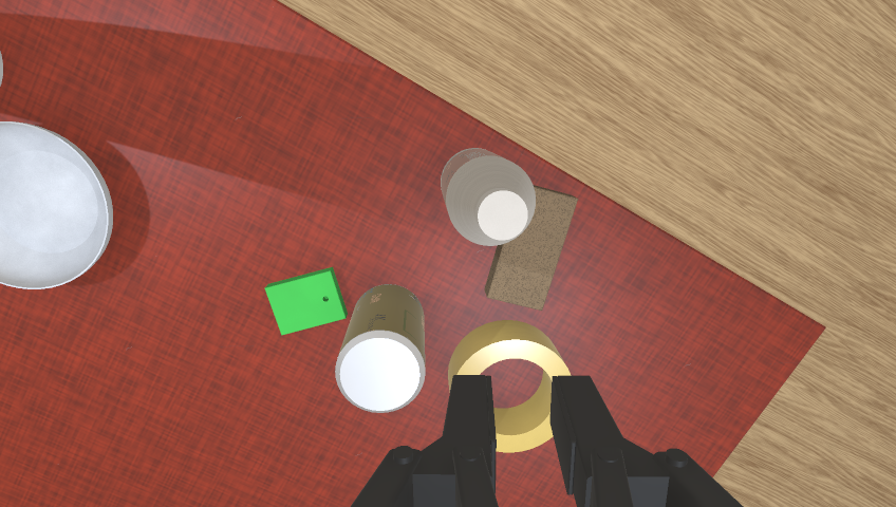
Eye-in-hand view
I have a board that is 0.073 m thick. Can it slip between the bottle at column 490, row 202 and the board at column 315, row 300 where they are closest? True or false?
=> true
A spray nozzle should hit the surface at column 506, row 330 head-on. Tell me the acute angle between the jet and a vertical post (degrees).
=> 90°
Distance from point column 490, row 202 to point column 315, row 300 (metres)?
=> 0.237 m
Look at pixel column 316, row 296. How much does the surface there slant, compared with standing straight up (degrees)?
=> 90°
